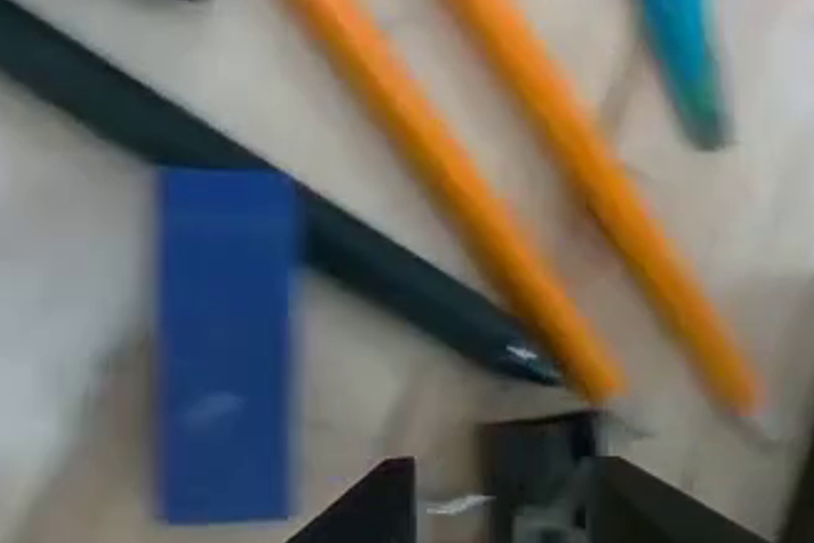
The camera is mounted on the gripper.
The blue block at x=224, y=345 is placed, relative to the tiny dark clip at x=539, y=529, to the left in this shot.
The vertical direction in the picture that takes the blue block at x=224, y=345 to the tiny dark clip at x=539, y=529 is down.
